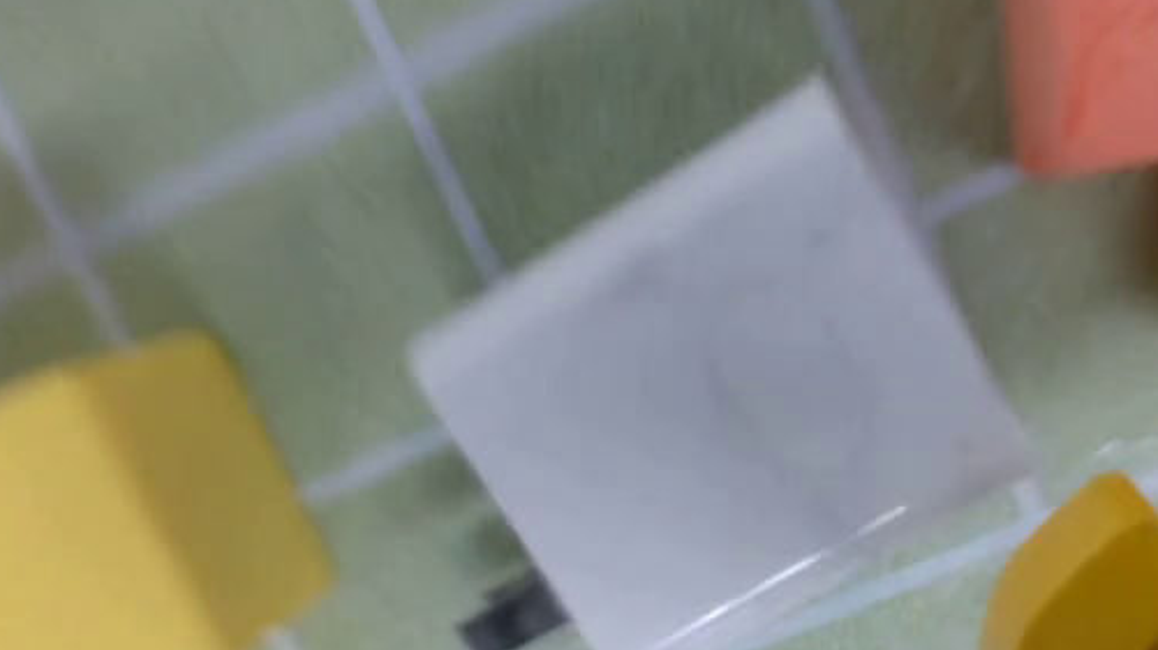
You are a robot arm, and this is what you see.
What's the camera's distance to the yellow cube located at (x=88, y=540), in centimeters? Approx. 15.1cm
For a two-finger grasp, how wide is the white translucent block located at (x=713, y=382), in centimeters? Approx. 5.0cm
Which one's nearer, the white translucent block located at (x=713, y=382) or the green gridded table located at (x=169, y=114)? The white translucent block
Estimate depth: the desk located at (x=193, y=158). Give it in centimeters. Approx. 17.4cm
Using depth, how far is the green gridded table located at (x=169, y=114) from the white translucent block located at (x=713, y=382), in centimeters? Approx. 8.0cm
